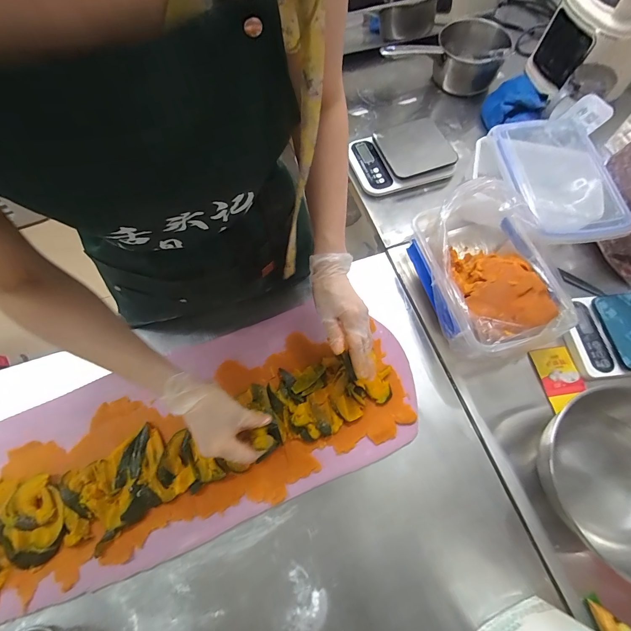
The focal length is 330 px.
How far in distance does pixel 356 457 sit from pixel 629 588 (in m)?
0.379

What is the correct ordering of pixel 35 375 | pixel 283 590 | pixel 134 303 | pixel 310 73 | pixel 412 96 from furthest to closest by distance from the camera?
pixel 412 96, pixel 35 375, pixel 134 303, pixel 283 590, pixel 310 73

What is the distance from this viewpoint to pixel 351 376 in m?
0.507

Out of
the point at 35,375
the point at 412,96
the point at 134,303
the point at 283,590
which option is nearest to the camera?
the point at 283,590

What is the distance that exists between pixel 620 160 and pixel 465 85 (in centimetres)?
36.2

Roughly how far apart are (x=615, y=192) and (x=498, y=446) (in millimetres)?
466

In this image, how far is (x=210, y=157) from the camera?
0.923 feet

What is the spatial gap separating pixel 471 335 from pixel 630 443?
26.0 cm

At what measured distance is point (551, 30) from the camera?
2.397 feet

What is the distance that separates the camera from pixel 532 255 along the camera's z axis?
1.684 ft

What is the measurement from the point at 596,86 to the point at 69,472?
1.197 metres

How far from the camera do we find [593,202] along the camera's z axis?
56.1 centimetres

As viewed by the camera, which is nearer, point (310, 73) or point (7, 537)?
point (310, 73)

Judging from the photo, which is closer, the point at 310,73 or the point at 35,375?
the point at 310,73

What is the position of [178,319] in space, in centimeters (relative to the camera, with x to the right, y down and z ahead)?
(-23.1, 0.6, 55.5)

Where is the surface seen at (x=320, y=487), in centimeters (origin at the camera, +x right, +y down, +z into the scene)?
(0.8, 25.2, 48.1)

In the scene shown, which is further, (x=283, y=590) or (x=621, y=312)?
(x=621, y=312)

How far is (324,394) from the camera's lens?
1.645 ft

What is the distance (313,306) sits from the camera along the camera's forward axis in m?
0.567

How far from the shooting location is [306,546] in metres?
0.445

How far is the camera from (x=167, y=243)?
0.362 m

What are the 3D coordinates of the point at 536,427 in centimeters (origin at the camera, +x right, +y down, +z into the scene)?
(33.5, 16.9, 49.6)

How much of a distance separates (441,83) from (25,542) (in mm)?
1139
